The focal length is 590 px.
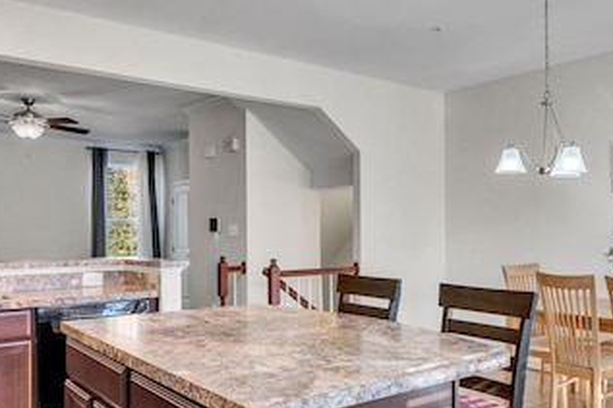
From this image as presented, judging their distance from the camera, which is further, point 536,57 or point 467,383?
point 536,57

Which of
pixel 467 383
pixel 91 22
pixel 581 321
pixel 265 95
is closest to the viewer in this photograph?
pixel 467 383

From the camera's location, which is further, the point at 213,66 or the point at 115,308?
the point at 213,66

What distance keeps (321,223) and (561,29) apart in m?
4.02

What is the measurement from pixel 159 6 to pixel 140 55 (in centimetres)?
50

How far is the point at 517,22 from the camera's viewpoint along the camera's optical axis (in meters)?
3.94

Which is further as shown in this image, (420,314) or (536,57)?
(420,314)

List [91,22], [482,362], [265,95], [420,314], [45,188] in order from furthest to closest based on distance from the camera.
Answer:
1. [45,188]
2. [420,314]
3. [265,95]
4. [91,22]
5. [482,362]

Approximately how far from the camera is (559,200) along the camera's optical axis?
15.9 feet

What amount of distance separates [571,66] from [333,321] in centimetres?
371

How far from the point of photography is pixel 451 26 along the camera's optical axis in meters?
4.08

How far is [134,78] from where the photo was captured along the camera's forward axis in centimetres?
437

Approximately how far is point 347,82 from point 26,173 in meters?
5.64

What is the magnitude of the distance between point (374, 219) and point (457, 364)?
4063 millimetres

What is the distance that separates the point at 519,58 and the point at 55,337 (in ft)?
12.8

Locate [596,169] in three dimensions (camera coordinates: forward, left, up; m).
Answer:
(4.58, -2.37, 0.29)

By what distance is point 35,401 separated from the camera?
3.41 meters

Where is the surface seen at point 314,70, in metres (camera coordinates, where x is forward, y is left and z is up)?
(5.21, -0.09, 1.14)

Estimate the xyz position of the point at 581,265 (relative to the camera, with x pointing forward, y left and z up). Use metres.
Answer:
(4.63, -2.27, -0.51)

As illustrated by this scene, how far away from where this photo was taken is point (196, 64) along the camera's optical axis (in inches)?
181

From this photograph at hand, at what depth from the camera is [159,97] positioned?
6.47 metres

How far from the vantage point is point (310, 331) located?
201 cm

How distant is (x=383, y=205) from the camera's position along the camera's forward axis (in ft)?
18.3
